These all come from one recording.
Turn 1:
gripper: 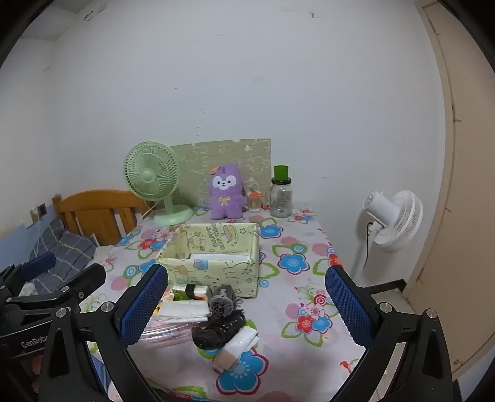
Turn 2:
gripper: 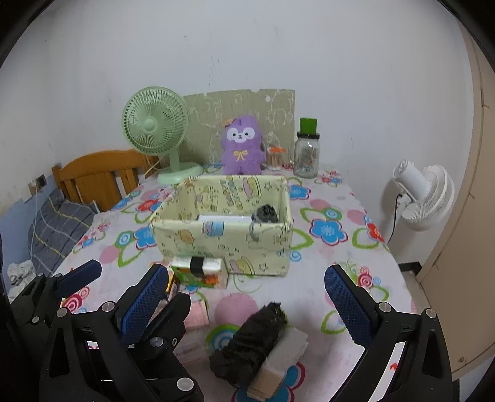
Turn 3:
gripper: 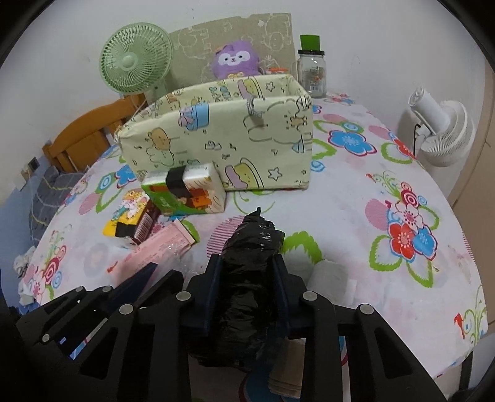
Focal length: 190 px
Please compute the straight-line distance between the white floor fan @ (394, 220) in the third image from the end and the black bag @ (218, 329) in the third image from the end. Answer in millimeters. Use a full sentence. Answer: Between the white floor fan @ (394, 220) in the third image from the end and the black bag @ (218, 329) in the third image from the end, the distance is 750 mm.
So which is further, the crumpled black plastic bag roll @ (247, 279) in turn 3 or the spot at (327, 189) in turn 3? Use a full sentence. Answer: Of the pair the crumpled black plastic bag roll @ (247, 279) in turn 3 and the spot at (327, 189) in turn 3, the one farther out is the spot at (327, 189) in turn 3.
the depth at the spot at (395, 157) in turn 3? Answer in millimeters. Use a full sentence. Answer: The distance from the camera to the spot at (395, 157) in turn 3 is 217 mm.
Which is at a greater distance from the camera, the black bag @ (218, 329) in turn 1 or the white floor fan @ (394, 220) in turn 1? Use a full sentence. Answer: Of the black bag @ (218, 329) in turn 1 and the white floor fan @ (394, 220) in turn 1, the one with the larger depth is the white floor fan.
